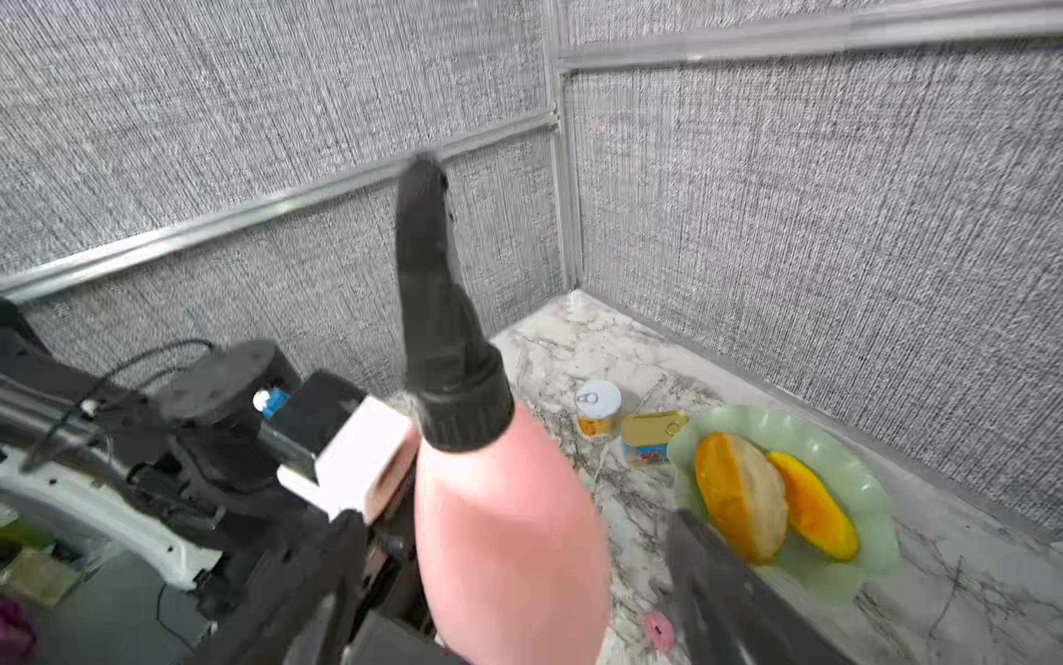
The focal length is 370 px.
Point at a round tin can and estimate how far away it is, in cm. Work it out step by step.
Location: (599, 395)
Opposite edges: (577, 409), (620, 406)
Apparent size = √((620 - 577)² + (409 - 406)²) = 43 px
Real size ≈ 6.6 cm
Depth = focal length × real size / apparent size = 370 × 6.6 / 43 = 56.8 cm
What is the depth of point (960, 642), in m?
0.364
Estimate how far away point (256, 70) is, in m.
0.521
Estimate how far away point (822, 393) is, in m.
0.586
